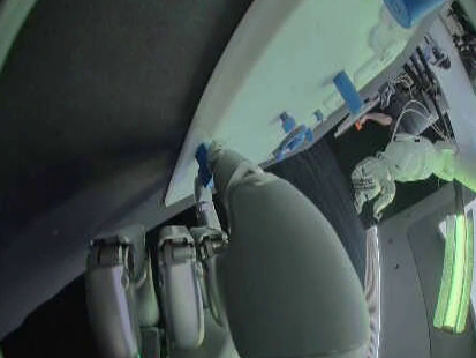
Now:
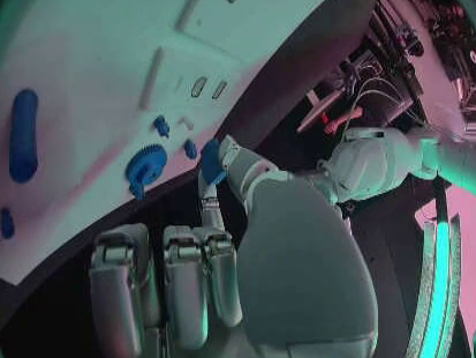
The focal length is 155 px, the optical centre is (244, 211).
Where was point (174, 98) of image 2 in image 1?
[332, 102]
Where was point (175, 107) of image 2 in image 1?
[327, 107]
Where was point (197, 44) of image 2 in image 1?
[354, 81]
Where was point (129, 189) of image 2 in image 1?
[273, 152]
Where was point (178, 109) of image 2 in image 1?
[325, 108]
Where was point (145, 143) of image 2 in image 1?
[303, 122]
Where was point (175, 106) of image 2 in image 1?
[328, 107]
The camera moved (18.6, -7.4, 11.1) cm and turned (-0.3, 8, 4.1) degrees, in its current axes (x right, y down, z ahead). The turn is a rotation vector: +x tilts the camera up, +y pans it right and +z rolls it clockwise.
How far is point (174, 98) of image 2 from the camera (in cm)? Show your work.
In image 1: (332, 102)
Lens distortion: too large to triangulate
Depth by eye ~ 13.4 cm
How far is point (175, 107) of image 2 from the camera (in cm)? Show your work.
In image 1: (327, 107)
Lens distortion: too large to triangulate
Depth by eye ~ 14.9 cm
